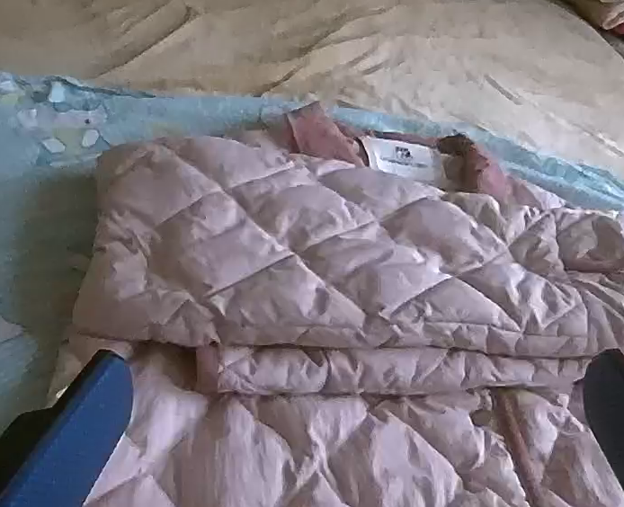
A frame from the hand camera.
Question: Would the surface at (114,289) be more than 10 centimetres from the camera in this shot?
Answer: yes

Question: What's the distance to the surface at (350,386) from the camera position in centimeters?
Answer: 31.2

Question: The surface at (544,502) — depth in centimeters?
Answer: 27.5

